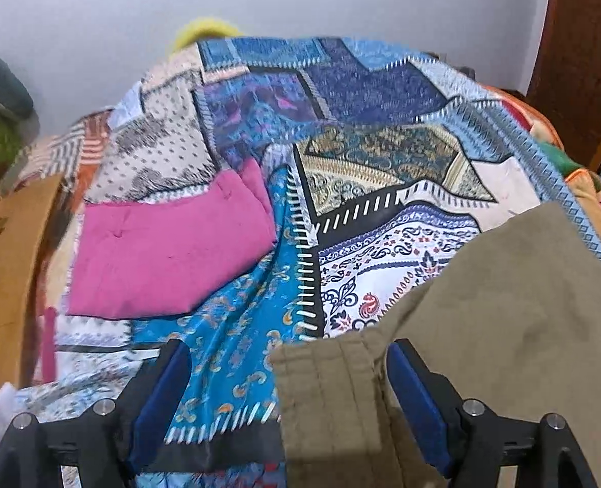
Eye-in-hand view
- I need to know which of the patchwork bedspread @ [337, 138] and pixel [183, 433] is farther from the camera.
1. the patchwork bedspread @ [337, 138]
2. pixel [183, 433]
- 1
- how far behind pixel [208, 99], depth-wise, is pixel [351, 7]?
1. 66.0 centimetres
2. 31.4 centimetres
- 1
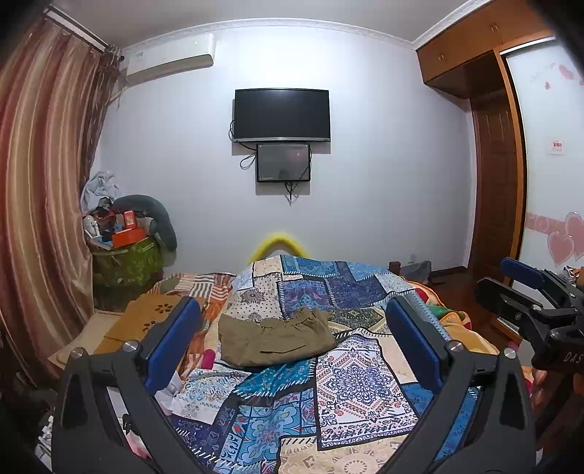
- I need to know which of the TV @ [281, 115] and the patchwork bedspread @ [358, 379] is farther from the camera.
1. the TV
2. the patchwork bedspread
- 1
- how far behind pixel [385, 342], depth-wise, is pixel [279, 138]?
1. 57.6 centimetres
2. 100.7 centimetres
3. 32.9 centimetres
4. 18.8 centimetres
- 2
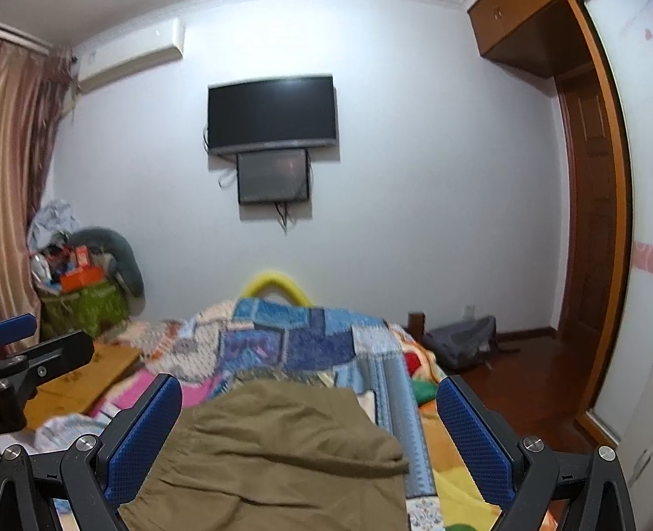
- I need to know which of the pants @ [277, 486] and the TV @ [272, 111] is farther from the camera.
1. the pants
2. the TV
- 2
